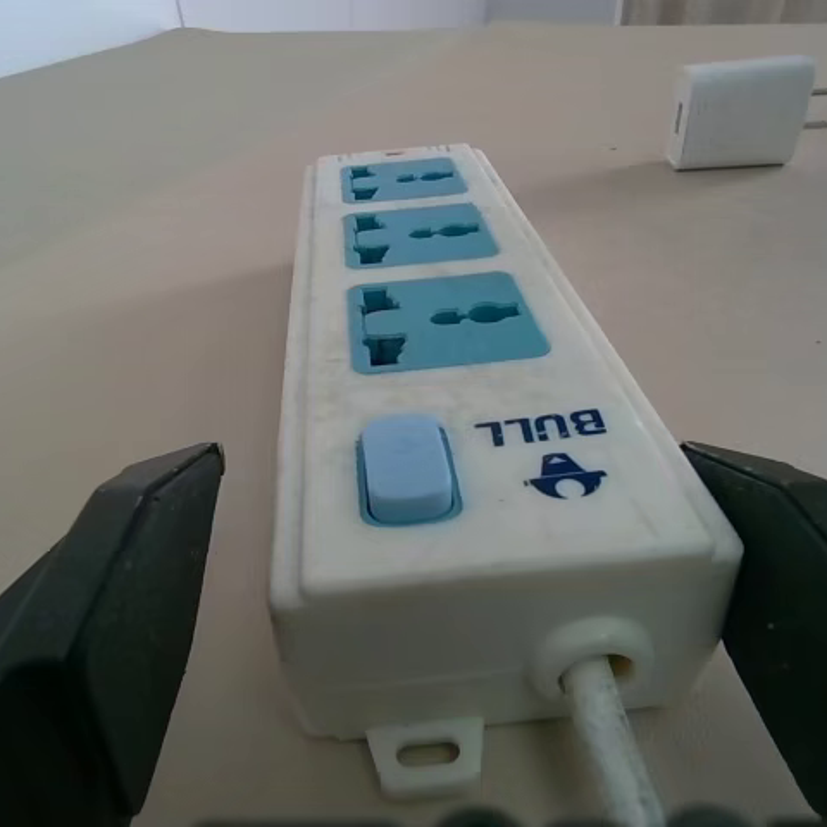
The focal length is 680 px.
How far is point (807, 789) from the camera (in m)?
0.070
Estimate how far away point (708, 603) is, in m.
0.080
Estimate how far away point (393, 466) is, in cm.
8.4
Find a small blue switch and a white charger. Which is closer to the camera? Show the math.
Small blue switch: at (409, 486), depth: about 8.1 cm
White charger: at (738, 111), depth: about 25.7 cm
Compare the depths: 8.1 < 25.7
Answer: small blue switch
